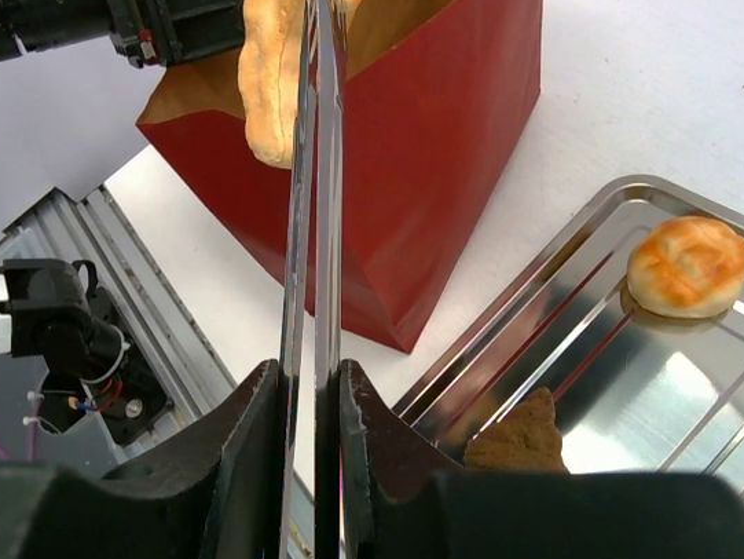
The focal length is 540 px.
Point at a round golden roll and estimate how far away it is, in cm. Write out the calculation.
Position in the image: (691, 266)
Edges: (688, 216), (688, 317)
Size in the image = 317 - 216 = 101 px
Physical size: about 7.5 cm
Distance = focal length * physical size / size in the image = 540 * 7.5 / 101 = 40.1 cm
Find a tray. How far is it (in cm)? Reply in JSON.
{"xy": [656, 393], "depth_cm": 40.0}
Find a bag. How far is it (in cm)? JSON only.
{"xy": [443, 50], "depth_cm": 29.7}
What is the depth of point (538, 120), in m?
0.54
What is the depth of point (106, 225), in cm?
71.6
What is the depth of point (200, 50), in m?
0.33
